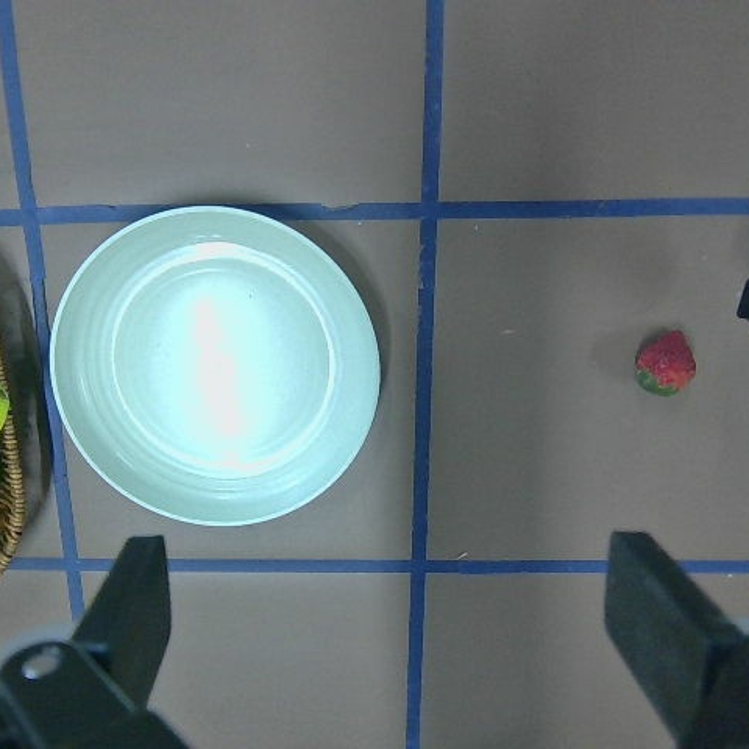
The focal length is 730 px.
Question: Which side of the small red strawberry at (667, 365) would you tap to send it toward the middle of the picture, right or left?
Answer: right

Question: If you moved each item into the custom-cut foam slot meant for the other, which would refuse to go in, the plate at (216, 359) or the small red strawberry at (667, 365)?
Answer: the plate

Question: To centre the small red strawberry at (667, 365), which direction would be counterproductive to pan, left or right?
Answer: left

